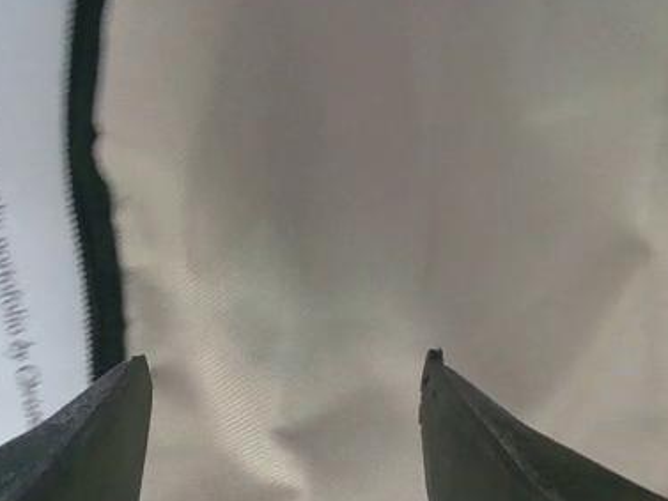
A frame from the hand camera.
Input: Check if point <146, 374> is closer to camera than point <592, 482>.
Output: nope
Input: Which object lies further away from the lens, point <461, 448> or point <25, 36>?
Output: point <25, 36>
Input: Distance from point <463, 415> to point <592, 482>, in mm?
Output: 28 millimetres
